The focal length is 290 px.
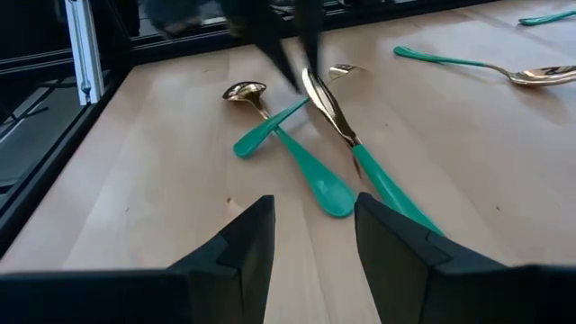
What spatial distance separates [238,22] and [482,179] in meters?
0.197

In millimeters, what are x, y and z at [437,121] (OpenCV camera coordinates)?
(120, -33, 232)

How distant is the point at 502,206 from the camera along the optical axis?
16.5 centimetres

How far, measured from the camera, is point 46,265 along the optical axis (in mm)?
172

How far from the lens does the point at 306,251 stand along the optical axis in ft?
0.529

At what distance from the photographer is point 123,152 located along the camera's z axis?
25.7 centimetres

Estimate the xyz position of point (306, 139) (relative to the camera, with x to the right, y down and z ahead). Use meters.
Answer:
(0.015, -0.020, 0.242)

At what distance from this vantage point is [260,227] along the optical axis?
0.077m

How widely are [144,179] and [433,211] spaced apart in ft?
0.673

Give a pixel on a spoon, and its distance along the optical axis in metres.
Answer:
[271, 127], 0.241 metres

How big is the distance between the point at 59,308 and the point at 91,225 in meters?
0.190

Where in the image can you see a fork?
(297, 108)

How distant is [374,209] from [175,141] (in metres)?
0.216

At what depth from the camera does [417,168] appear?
0.648 ft

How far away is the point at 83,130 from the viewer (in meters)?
0.288

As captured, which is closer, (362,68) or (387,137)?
(387,137)

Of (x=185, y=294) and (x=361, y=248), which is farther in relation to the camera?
(x=361, y=248)

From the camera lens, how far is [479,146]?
205 millimetres

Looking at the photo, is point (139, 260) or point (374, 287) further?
point (139, 260)
